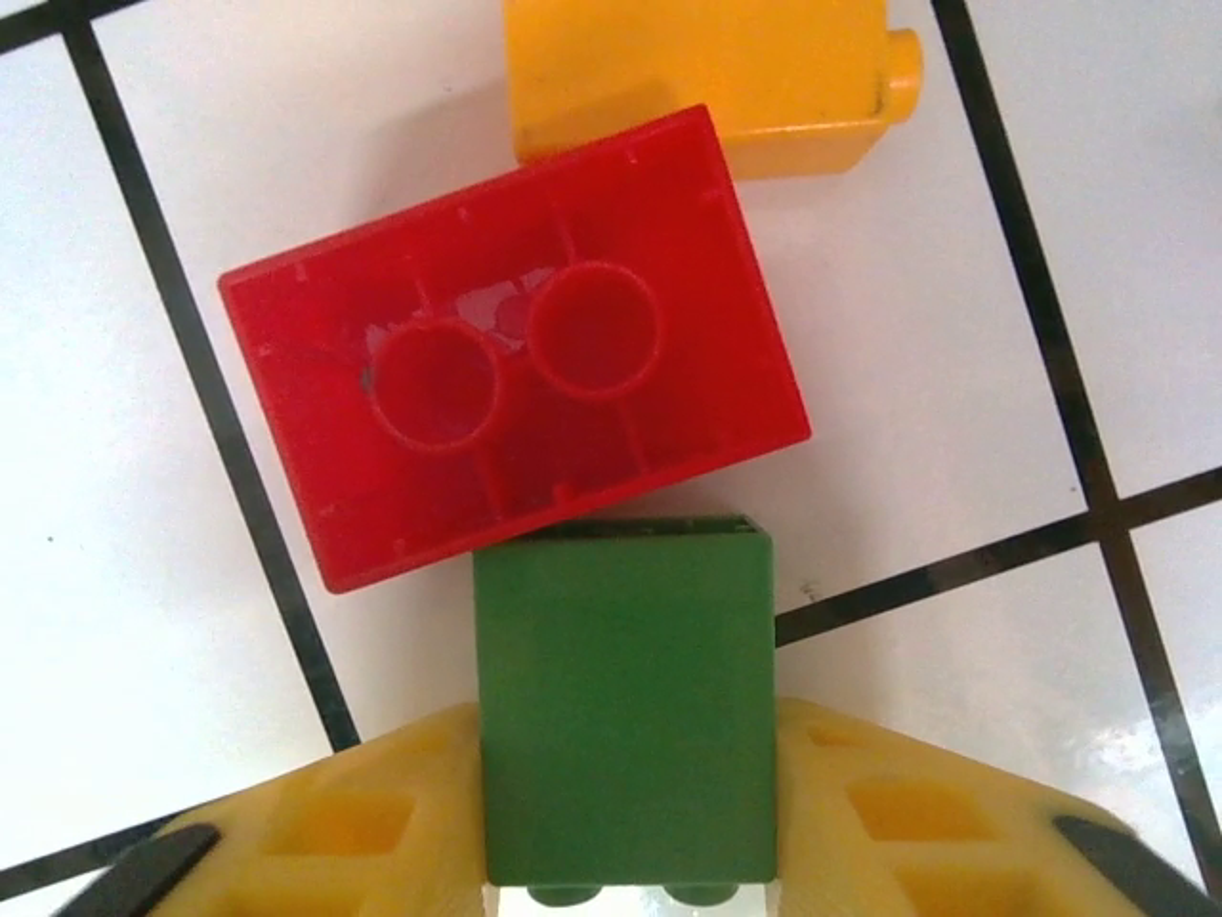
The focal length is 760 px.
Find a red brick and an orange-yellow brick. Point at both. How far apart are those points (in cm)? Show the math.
Red brick: at (516, 344), depth ≈ 7.3 cm
Orange-yellow brick: at (707, 77), depth ≈ 7.5 cm
Gap across the image ≈ 3.3 cm
Depth gap = 7.5 − 7.3 = 0.2 cm
Straight-line distance = √(gap across the image² + depth gap²) = √(3.3² + 0.2²) = 3.3 cm
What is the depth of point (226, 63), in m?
0.09
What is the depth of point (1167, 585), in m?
0.09
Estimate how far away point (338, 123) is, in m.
0.09
